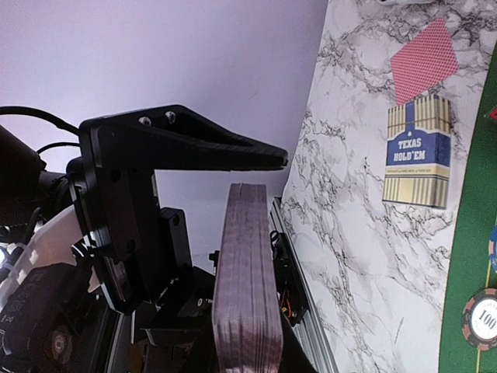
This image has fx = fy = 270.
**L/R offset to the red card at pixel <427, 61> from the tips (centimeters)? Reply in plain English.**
17.2 centimeters right, more or less.

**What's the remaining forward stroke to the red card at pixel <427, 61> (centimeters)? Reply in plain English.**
The red card at pixel <427, 61> is 15.8 centimeters ahead.

